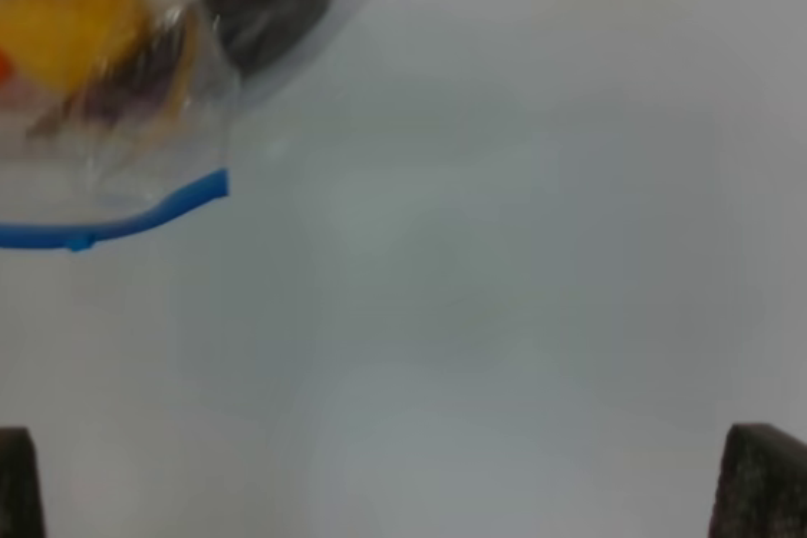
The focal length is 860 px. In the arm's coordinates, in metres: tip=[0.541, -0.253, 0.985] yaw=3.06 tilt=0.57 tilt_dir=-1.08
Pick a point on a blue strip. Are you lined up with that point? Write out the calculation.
Blue strip: pixel (78, 237)
Where the gripper would land: (556, 389)
Offset right in the picture ≈ -0.233 m
Offset up in the picture ≈ 0.072 m
Picture right, in the arm's axes = (cos(yaw), sin(yaw)) = (cos(3.06), sin(3.06)) = (-0.997, 0.082)
Picture up, in the arm's axes = (-sin(yaw), cos(yaw)) = (-0.082, -0.997)
Move = offset right × picture right + offset up × picture up = -0.233 × (-0.997, 0.082) + 0.072 × (-0.082, -0.997) = (0.226, -0.091) m
Target = tip + move = (0.541, -0.253) + (0.226, -0.091) = (0.767, -0.344) m
Distance to move = √(0.226² + (-0.091)²) = 0.244 m
Lined up (within 0.02 m)? 0.244 ≥ 0.02, so no
